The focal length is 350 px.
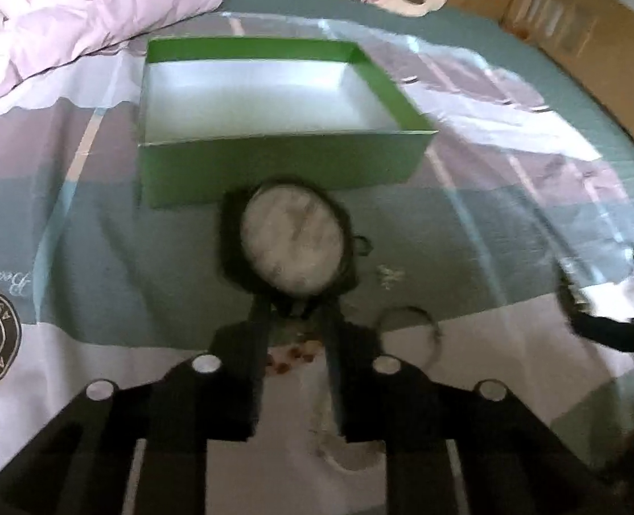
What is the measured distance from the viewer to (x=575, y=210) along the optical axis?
0.446 meters

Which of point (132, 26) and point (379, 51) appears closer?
point (132, 26)

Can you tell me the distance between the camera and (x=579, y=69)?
1002mm

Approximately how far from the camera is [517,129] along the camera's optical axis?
0.546 m

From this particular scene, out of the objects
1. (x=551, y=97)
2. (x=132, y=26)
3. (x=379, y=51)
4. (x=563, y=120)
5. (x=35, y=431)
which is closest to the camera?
(x=35, y=431)

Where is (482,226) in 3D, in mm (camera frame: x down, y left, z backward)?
(-30, -188, -366)

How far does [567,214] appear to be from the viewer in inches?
17.09

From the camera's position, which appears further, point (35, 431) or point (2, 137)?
point (2, 137)

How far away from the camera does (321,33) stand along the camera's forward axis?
0.565m

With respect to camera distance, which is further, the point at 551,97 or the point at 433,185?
the point at 551,97

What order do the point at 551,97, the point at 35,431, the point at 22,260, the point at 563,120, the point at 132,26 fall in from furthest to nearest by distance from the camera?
the point at 551,97
the point at 563,120
the point at 132,26
the point at 22,260
the point at 35,431

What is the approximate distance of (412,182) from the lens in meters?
0.377

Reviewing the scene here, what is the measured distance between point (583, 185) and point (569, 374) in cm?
40.5

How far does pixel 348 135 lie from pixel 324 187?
0.212 ft

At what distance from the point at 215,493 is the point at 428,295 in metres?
0.231

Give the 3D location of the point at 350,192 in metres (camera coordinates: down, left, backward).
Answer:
(-0.065, -0.034, -0.345)

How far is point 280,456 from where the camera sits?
7.92 inches

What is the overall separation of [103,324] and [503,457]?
0.806ft

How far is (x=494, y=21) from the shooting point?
121.3 centimetres

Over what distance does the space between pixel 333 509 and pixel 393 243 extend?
232 millimetres

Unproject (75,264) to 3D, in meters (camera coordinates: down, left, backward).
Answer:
(0.012, 0.188, -0.229)

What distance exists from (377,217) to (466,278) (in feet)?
0.354

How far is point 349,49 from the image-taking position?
16.15 inches
